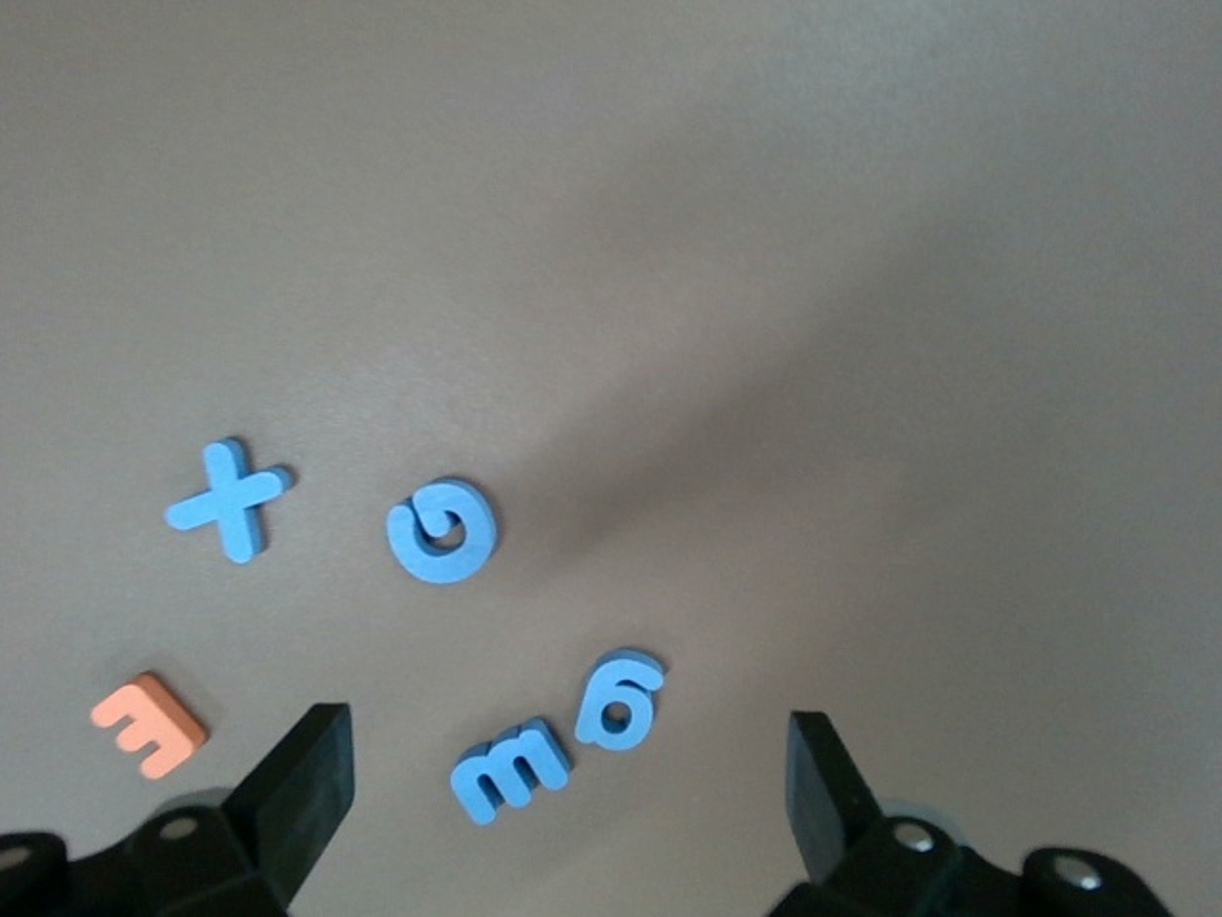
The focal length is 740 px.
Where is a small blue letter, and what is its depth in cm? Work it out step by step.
Pixel: (625, 677)
Opposite edges: (607, 747), (635, 650)
Apparent span = √((635 − 607)² + (747 − 650)²) = 101 px
True span ≈ 3.5 cm
Depth = focal length × true span / apparent span = 740 × 3.5 / 101 = 25.6 cm
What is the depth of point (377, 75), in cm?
21.1
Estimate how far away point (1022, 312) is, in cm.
22.6
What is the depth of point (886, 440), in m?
0.233
